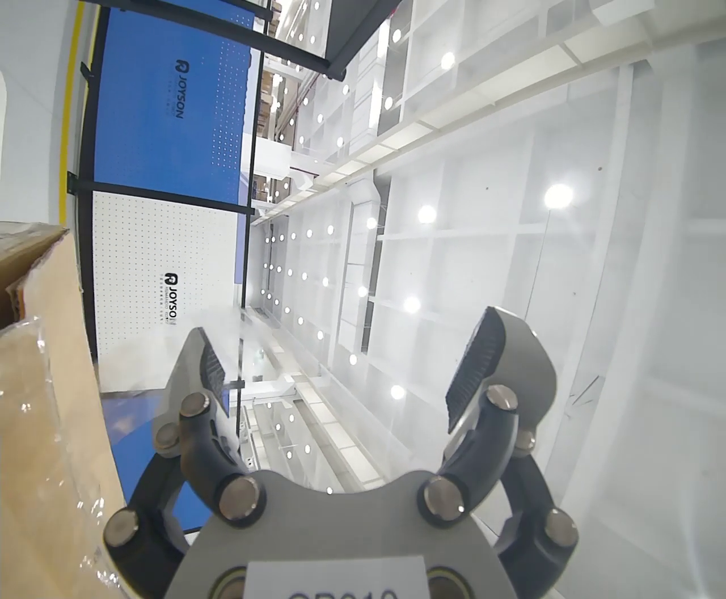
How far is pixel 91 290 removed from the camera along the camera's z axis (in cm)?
179.9

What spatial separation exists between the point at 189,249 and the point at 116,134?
2.857 feet

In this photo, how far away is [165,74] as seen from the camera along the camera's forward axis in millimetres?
1734

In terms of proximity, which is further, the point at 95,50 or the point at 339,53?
the point at 95,50

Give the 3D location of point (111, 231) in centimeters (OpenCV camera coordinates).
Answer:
(-166.2, -48.2, 179.4)

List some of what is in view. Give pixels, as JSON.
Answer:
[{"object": "taped box", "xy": [41, 398]}]

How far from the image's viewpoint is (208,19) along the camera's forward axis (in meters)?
0.387

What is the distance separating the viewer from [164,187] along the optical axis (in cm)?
188.4

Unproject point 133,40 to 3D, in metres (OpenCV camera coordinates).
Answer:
(-1.479, -1.753, 1.605)

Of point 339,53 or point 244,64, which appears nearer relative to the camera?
point 339,53

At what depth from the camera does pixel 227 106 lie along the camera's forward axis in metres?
1.943

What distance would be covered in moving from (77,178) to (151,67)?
35.30 inches

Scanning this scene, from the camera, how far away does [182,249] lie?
201.1 cm

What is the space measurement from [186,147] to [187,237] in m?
0.643

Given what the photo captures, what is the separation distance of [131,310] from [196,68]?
1.790 metres

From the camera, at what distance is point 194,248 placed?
2047mm

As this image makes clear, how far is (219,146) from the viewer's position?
6.505 ft

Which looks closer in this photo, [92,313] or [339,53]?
[339,53]
